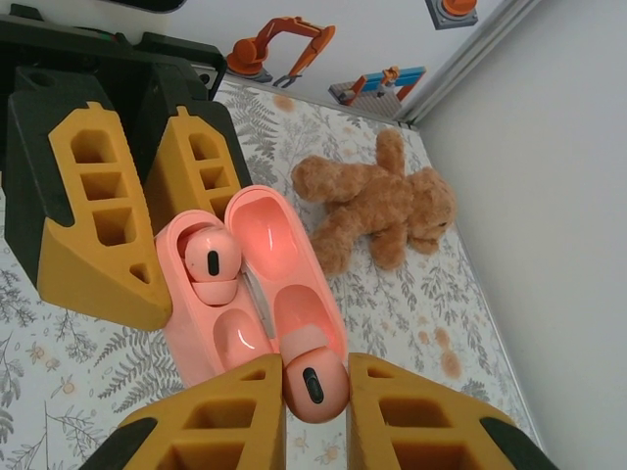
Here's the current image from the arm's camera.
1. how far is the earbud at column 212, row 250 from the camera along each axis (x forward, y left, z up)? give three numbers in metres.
(0.103, 0.027, -0.004)
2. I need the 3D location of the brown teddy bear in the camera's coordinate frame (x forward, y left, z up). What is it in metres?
(0.569, -0.109, 0.043)
